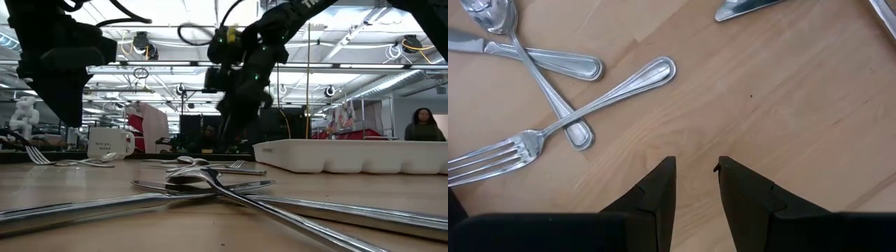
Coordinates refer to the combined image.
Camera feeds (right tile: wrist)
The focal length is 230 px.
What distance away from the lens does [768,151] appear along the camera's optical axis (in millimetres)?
162

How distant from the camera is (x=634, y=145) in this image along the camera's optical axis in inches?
6.95

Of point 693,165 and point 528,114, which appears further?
point 528,114

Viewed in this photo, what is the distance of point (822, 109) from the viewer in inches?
6.20

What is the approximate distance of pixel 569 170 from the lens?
0.184m

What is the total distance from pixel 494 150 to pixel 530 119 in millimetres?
44

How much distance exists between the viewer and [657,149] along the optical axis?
17.4 cm

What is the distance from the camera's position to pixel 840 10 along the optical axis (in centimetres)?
15.8

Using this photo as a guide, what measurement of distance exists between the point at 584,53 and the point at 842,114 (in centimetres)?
20.1

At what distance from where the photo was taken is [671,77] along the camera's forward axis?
17.3cm

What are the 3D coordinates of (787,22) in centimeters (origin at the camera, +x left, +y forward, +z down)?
(-8.2, 16.3, -7.6)

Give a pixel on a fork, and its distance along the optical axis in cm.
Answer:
[553, 126], 18.4 cm

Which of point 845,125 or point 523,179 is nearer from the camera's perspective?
point 845,125

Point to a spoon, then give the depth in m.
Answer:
(525, 60), 0.189 m

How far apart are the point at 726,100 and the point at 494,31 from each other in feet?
0.662

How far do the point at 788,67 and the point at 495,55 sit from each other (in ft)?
0.787

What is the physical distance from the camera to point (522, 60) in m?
0.189

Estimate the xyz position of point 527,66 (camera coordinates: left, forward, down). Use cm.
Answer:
(12.3, 18.8, -5.1)
